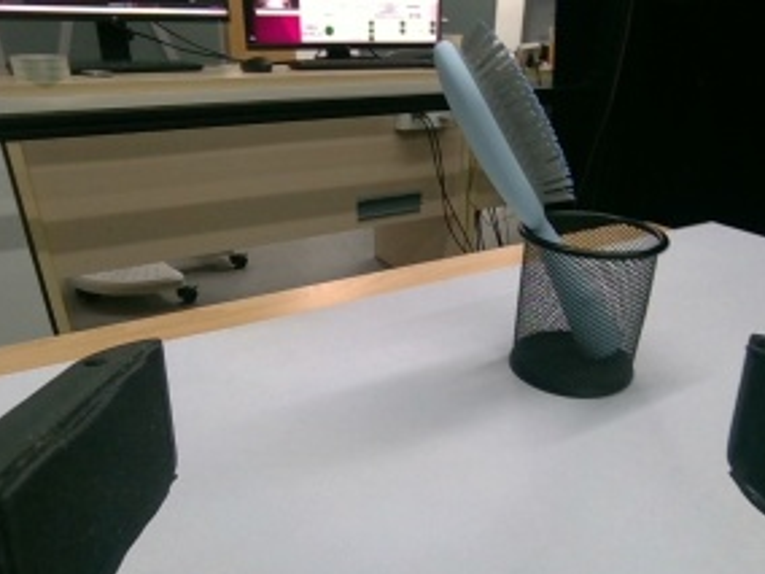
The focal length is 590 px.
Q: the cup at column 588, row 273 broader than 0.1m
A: No.
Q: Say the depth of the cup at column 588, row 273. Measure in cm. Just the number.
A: 33.6
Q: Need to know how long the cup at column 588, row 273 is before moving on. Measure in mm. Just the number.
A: 122
